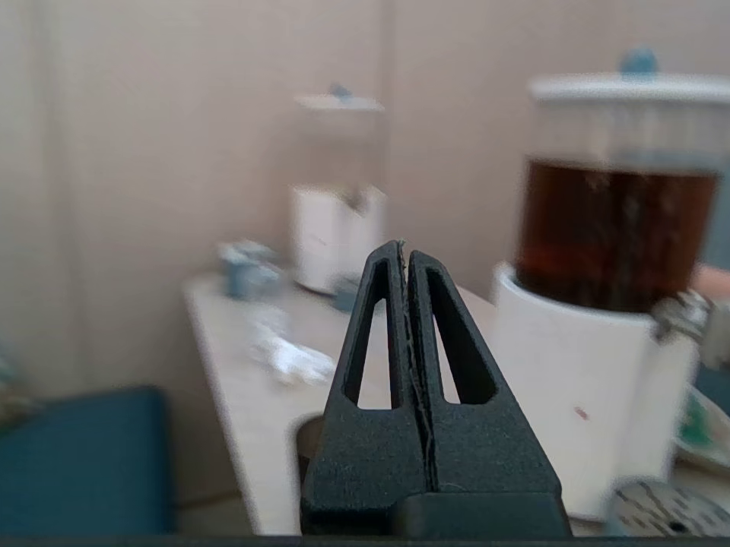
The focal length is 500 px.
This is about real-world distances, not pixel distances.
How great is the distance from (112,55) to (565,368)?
1.150m

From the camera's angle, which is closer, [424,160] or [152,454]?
[152,454]

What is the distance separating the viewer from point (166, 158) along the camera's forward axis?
4.034 ft

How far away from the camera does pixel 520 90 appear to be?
1.647 metres

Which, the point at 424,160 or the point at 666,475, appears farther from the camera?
the point at 424,160

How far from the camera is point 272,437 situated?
26.01 inches

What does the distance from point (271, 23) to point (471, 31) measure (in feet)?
2.002

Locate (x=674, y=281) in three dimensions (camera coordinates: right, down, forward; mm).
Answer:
(292, 8, 475)

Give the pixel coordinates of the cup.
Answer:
(308, 441)

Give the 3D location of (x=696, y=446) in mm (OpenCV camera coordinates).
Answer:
(383, 201, 579)

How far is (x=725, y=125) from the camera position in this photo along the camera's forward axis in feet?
1.548

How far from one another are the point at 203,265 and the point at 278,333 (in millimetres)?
592

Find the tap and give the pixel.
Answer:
(696, 324)

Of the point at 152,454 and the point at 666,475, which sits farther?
the point at 152,454

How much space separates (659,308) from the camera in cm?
47.6

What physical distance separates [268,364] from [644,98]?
0.665 metres

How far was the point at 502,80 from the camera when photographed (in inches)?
63.12

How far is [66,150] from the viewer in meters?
1.124

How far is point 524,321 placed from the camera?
1.720 ft
